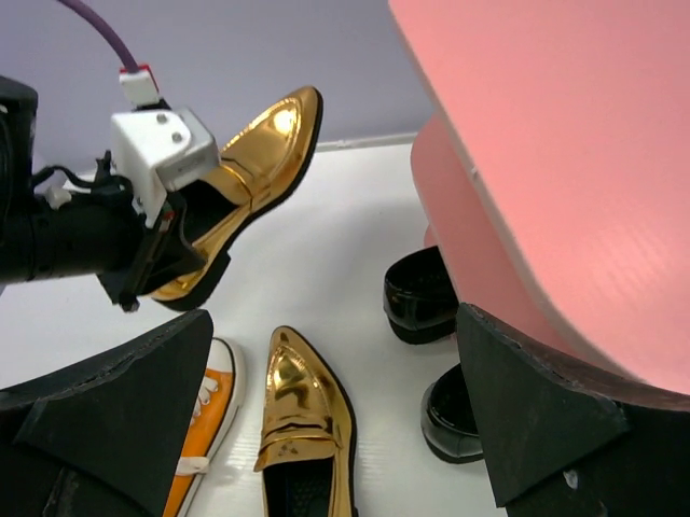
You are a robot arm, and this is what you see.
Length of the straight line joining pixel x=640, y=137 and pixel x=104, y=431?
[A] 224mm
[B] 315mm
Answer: A
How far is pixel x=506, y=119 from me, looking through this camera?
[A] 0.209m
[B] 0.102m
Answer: A
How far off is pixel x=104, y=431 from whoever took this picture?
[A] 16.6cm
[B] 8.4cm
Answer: B
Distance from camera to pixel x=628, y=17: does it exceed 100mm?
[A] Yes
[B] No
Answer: A
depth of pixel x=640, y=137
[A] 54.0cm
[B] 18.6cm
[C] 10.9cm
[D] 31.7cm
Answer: B
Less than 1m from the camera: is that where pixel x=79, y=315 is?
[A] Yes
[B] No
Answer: A
